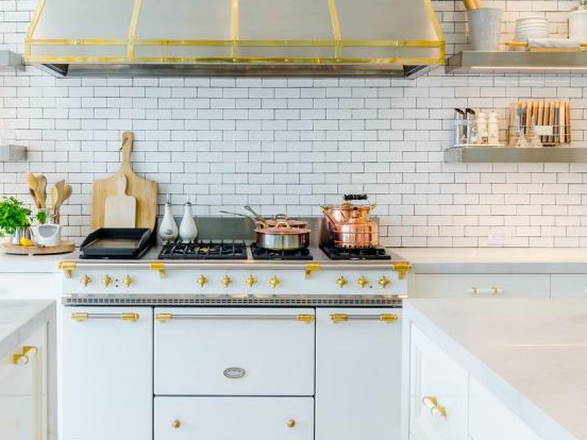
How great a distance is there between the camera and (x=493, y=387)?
1.43m

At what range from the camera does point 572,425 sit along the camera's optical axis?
1.17 m

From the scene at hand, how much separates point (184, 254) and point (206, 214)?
61cm

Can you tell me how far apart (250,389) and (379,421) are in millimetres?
615

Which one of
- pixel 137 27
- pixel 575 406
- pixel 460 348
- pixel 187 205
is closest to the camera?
pixel 575 406

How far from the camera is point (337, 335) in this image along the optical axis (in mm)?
3241

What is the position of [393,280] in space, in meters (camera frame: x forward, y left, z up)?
(3.26, -0.46, -0.28)

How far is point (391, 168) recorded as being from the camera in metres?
3.89

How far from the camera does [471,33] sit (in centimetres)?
366

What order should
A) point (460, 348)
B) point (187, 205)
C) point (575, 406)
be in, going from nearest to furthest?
point (575, 406) < point (460, 348) < point (187, 205)

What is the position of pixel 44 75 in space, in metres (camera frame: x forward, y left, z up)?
(3.71, 1.40, 0.80)

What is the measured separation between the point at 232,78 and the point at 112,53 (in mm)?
843

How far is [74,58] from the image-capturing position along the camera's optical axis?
3.05 metres

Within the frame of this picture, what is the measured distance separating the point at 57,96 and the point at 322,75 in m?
1.48

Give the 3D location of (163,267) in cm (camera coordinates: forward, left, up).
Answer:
(312, 60, -22)

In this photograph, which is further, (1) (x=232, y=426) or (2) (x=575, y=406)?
(1) (x=232, y=426)

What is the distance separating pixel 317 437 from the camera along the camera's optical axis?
3.28m

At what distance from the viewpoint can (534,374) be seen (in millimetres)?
1430

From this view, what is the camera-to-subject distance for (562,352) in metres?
1.60

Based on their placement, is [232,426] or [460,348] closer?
[460,348]

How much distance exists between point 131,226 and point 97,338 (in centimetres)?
76

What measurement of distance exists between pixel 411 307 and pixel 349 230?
147 cm
